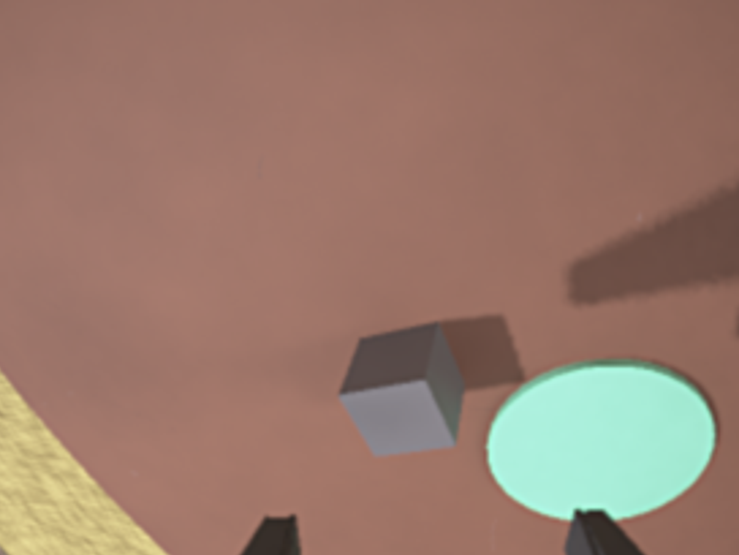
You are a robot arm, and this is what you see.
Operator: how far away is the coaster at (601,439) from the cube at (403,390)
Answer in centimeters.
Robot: 8.1 cm
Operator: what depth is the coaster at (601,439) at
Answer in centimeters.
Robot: 18.5 cm
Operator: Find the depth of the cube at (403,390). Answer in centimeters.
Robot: 16.0 cm
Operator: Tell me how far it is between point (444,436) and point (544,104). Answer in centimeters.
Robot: 10.0 cm
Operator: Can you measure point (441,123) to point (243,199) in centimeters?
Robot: 6.5 cm
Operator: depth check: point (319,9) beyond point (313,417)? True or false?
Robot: False
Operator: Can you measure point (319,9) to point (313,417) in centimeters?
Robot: 14.9 cm
